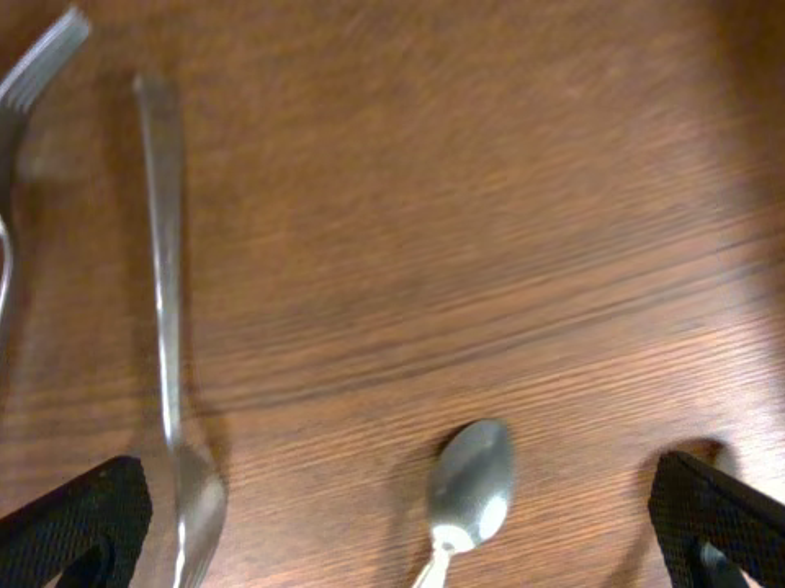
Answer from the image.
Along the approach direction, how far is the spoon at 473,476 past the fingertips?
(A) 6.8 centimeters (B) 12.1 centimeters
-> A
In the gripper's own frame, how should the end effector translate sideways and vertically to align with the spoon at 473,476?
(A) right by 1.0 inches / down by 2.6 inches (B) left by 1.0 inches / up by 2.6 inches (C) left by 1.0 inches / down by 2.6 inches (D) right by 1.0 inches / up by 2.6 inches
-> A
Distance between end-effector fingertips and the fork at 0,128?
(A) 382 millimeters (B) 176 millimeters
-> B
